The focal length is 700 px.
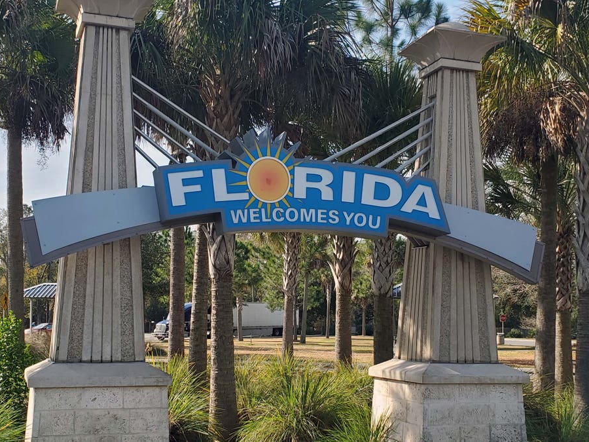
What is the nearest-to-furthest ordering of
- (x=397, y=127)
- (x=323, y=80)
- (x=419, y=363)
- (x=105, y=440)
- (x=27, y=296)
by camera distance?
(x=105, y=440)
(x=419, y=363)
(x=323, y=80)
(x=397, y=127)
(x=27, y=296)

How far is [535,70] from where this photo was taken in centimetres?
1156

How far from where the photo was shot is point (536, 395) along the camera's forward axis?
11.4m

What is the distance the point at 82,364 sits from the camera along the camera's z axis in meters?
7.57

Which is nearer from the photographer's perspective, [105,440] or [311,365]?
[105,440]

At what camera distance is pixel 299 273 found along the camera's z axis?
4103 centimetres

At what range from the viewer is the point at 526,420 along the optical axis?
10.5 m

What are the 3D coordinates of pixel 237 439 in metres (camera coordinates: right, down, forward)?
(-0.87, 3.30, 10.56)

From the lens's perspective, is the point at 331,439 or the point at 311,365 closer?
the point at 331,439

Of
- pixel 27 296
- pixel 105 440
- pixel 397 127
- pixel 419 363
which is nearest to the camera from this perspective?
pixel 105 440

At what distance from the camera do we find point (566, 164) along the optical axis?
649 inches

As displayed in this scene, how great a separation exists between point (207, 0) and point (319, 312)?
54.1 m

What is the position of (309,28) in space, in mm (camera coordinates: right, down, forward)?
(235, -3101, 11330)

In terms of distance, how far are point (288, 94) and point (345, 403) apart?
512 centimetres

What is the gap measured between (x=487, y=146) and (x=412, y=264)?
5862 millimetres

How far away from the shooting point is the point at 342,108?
1170 centimetres

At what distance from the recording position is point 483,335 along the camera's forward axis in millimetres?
9353

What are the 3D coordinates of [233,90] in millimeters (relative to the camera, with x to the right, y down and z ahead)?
(-1020, -2205, 11776)

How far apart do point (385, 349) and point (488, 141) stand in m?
4.74

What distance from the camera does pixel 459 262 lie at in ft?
30.8

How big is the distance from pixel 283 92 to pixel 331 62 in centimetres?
109

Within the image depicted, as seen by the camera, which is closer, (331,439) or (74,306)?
(74,306)

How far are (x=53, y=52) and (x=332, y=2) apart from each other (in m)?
5.36
